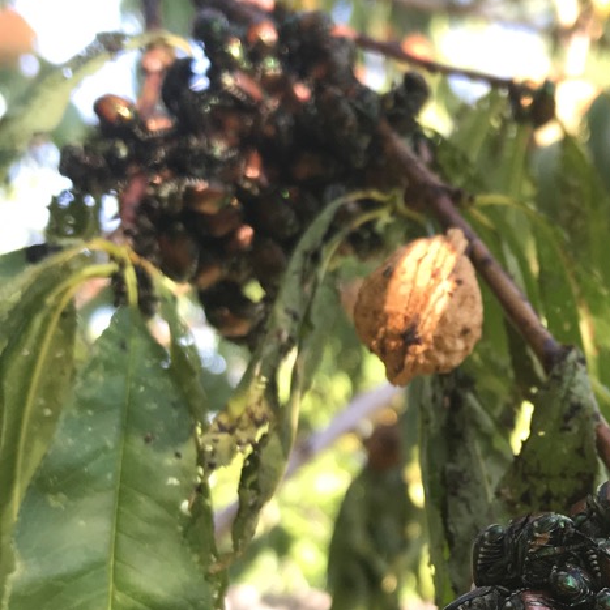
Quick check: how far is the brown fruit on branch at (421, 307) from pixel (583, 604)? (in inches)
Approximately 3.7 in.
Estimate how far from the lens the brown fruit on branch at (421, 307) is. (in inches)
Depth: 14.3 in.
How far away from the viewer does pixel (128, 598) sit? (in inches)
Depth: 12.9 in.
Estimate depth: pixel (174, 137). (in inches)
Estimated at 16.4 in.
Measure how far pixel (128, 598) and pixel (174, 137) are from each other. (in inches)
It comes to 5.5 in.
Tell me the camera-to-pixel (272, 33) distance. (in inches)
It's 17.1 in away.
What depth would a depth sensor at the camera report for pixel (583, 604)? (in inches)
I'd estimate 11.6 in.
